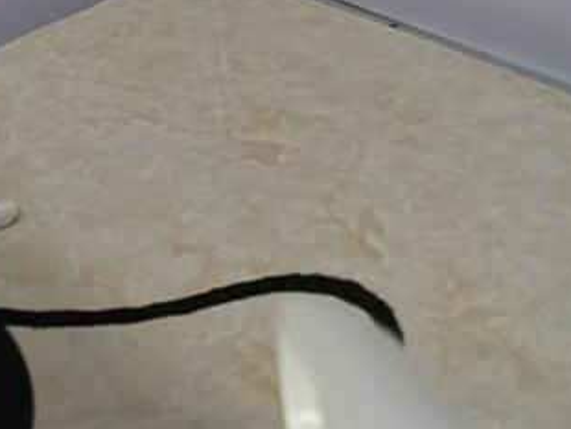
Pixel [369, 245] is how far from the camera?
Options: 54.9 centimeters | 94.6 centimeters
54.9 centimeters
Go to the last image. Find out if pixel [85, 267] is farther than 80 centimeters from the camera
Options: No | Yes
No
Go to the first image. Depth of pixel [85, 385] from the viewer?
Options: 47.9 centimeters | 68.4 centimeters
47.9 centimeters
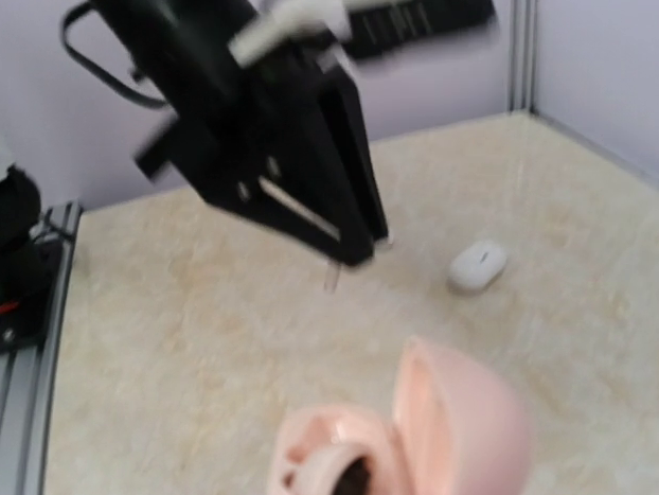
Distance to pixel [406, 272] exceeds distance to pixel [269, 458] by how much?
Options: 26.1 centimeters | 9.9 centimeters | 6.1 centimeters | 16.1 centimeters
16.1 centimeters
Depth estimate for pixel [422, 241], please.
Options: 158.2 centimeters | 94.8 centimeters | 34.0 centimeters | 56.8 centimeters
56.8 centimeters
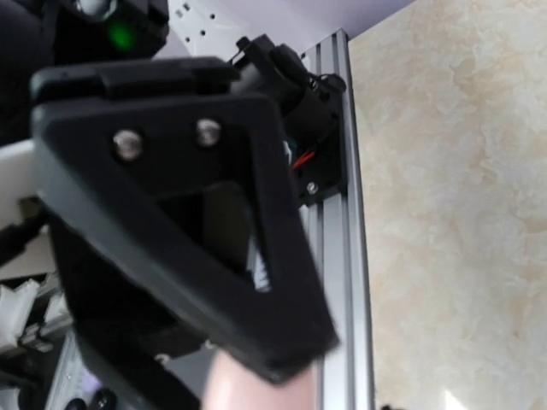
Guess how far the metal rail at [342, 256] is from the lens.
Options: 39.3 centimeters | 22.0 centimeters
39.3 centimeters
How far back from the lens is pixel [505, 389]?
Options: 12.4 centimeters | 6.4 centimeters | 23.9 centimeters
23.9 centimeters
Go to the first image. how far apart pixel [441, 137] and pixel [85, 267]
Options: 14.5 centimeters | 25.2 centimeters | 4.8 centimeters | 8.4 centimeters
25.2 centimeters
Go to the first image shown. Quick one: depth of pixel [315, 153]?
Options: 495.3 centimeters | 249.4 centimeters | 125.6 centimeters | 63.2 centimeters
63.2 centimeters
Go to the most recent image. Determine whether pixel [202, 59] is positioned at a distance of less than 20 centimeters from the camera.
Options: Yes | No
Yes
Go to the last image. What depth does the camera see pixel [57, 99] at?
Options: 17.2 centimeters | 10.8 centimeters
10.8 centimeters
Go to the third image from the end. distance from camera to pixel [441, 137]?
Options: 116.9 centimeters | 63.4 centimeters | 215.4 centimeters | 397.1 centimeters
63.4 centimeters
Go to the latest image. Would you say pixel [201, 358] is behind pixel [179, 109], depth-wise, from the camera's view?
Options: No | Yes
Yes
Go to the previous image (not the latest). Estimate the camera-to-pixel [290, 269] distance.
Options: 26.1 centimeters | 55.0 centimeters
55.0 centimeters
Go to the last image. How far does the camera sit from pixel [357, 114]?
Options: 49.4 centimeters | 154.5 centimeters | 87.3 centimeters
49.4 centimeters
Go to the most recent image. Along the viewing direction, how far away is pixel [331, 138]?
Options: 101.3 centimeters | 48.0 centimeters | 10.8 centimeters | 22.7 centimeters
48.0 centimeters
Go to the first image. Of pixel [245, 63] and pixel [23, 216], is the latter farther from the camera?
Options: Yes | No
No
